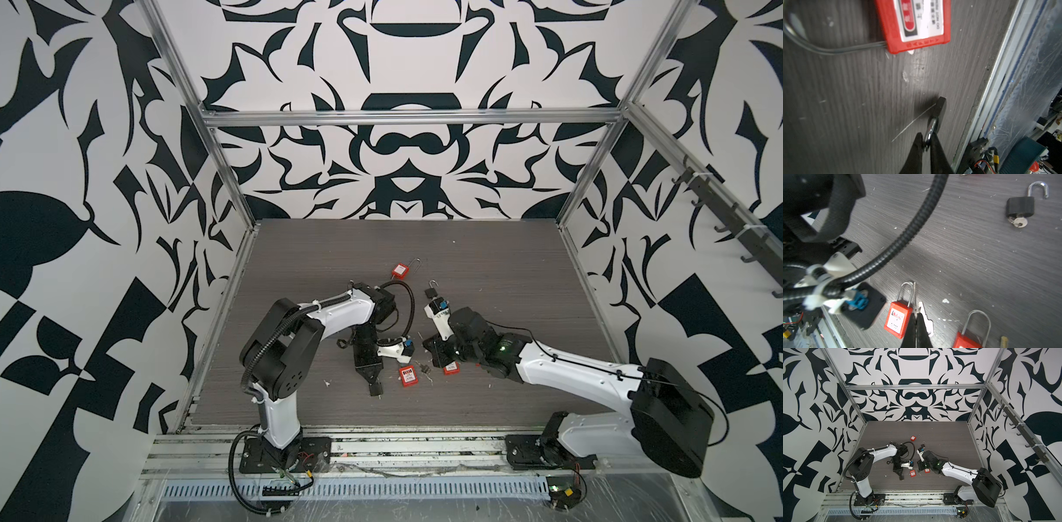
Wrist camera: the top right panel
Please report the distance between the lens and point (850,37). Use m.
0.062 metres
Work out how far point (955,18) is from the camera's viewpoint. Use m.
0.091 metres
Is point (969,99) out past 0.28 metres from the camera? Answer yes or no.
no
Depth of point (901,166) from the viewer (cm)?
13.4 centimetres
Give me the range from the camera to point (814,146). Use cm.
7.6 centimetres
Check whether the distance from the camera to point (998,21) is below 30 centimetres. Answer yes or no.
yes
